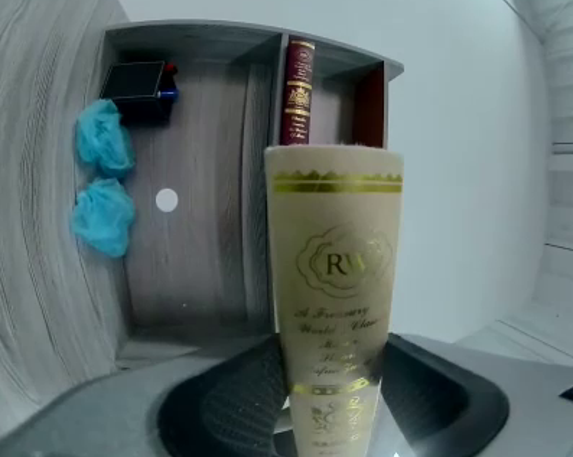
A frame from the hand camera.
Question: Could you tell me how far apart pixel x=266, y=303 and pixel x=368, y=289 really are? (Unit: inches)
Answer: 18in

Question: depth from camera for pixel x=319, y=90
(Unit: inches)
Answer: 19in

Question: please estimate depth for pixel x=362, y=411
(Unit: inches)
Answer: 4in

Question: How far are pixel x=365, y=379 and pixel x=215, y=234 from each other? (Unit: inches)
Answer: 18in

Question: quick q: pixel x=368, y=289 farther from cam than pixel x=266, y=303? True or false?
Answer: False

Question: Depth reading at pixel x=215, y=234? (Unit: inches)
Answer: 19in

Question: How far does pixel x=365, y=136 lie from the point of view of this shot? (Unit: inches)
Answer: 17in

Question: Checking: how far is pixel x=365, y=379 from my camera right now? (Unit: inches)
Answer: 4in

